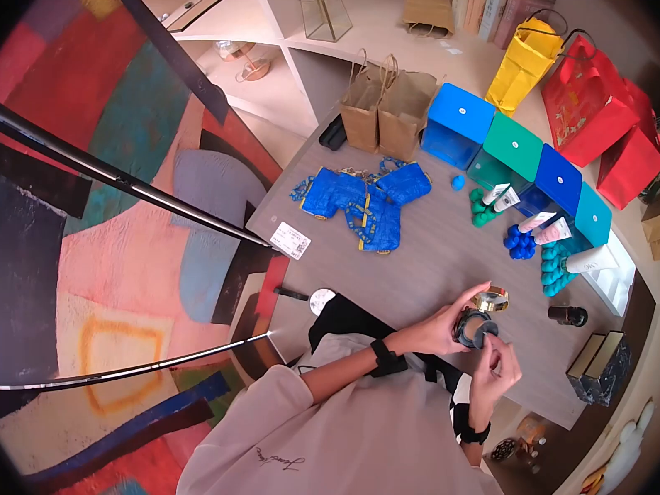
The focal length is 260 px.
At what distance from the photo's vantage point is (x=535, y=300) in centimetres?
41.2

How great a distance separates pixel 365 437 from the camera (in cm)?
23.7

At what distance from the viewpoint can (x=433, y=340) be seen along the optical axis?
39.2 cm

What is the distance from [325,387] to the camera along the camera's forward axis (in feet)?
1.265

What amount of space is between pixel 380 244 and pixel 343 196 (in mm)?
117

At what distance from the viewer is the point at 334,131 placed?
55.1 cm

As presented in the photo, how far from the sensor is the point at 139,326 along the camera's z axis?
0.431 m

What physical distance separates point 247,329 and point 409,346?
29.27 inches

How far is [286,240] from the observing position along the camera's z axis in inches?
21.16

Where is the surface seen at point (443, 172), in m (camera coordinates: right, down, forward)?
(0.243, -0.162, 0.494)

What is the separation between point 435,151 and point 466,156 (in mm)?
71

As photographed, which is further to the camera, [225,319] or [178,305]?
[225,319]

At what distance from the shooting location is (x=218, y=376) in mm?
690

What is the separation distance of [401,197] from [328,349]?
399 millimetres

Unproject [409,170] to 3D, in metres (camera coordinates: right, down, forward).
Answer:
(0.162, -0.157, 0.487)

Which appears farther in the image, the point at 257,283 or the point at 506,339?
the point at 257,283

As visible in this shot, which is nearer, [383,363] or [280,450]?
[280,450]

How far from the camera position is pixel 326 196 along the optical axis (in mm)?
505

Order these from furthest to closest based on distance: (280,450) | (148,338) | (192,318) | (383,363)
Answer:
1. (192,318)
2. (148,338)
3. (383,363)
4. (280,450)

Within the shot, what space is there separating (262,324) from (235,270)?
41.9 cm

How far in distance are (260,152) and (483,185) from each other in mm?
813

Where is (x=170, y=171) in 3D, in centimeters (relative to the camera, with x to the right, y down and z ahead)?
(-34.6, -16.3, 45.3)

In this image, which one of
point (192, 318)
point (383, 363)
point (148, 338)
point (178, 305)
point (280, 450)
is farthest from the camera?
point (192, 318)
